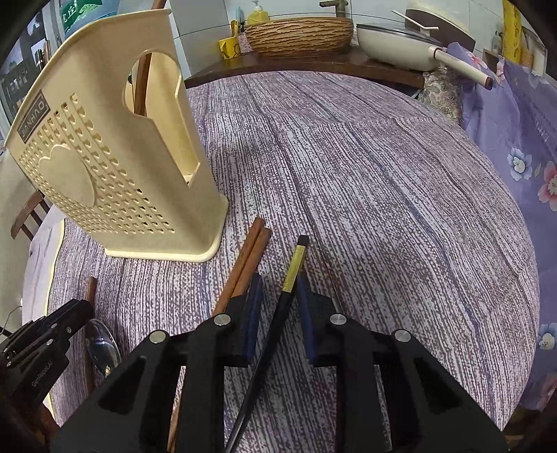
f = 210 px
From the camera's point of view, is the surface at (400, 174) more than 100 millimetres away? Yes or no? yes
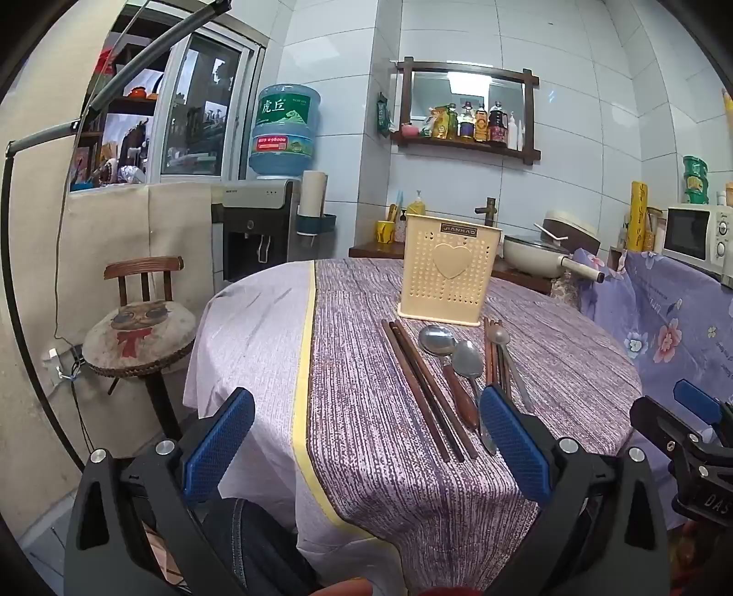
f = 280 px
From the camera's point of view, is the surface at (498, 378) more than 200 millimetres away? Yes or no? yes
